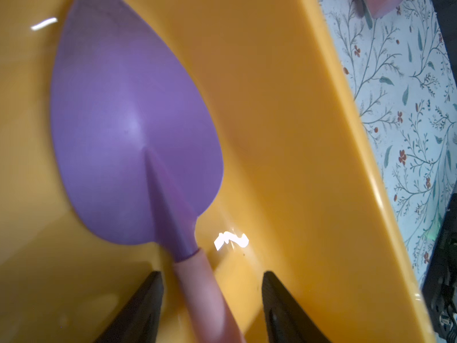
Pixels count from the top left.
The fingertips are 1.8 cm off the table.
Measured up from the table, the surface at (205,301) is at 2.7 cm.
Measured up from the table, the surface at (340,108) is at 6.6 cm.
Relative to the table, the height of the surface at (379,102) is 0.0 cm.
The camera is 10.6 cm above the table.
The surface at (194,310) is 2.5 cm above the table.
